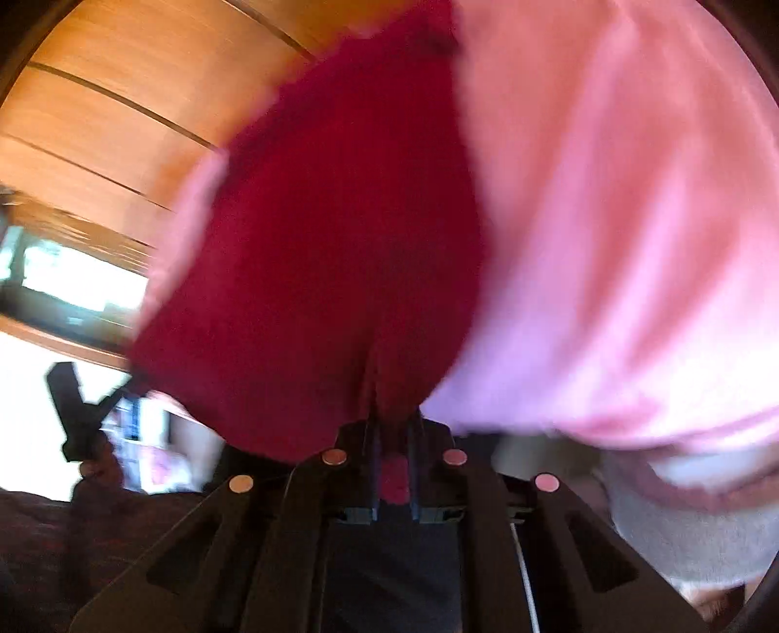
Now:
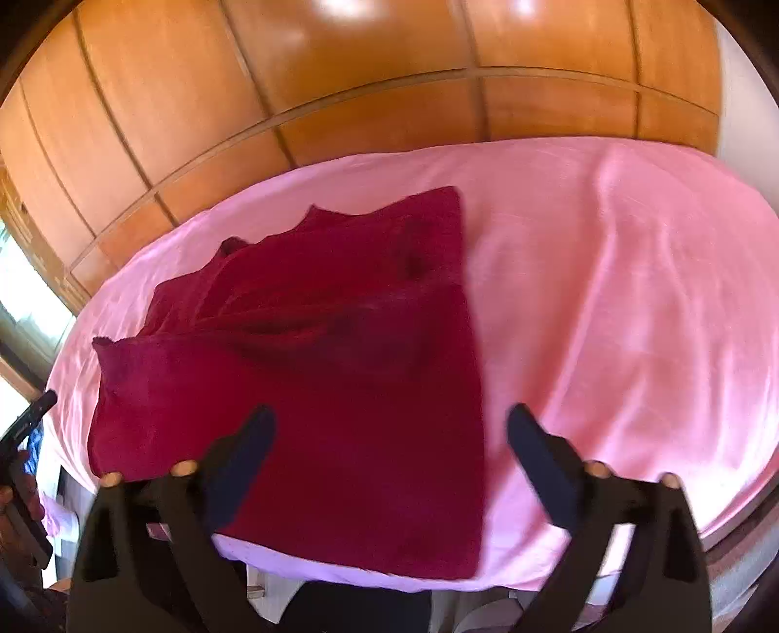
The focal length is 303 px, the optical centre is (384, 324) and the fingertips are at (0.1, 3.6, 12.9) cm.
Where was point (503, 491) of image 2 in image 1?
[538, 249]
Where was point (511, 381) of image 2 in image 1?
[526, 125]
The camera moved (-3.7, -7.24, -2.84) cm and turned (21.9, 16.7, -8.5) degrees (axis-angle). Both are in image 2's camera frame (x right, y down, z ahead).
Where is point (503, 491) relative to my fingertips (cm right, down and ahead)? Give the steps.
In image 1: (538, 249)
Lens distortion: too large to triangulate
Depth by eye ≈ 14.3 cm
Right of the camera ≈ 6.8 cm
Down from the camera ≈ 9.5 cm
From the fingertips = (right, down, depth) − fingertips = (6.8, 9.5, 14.3) − (0.1, 3.6, 12.9) = (6.7, 5.9, 1.4) cm
Between the fingers? no
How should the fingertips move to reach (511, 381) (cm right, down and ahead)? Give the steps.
In image 1: (526, 125)
Lens distortion: too large to triangulate
Depth by eye ≈ 18.5 cm
Right of the camera ≈ 8.4 cm
Down from the camera ≈ 3.8 cm
From the fingertips = (right, down, depth) − fingertips = (8.4, 3.8, 18.5) − (0.1, 3.6, 12.9) = (8.3, 0.2, 5.6) cm
Between the fingers? no
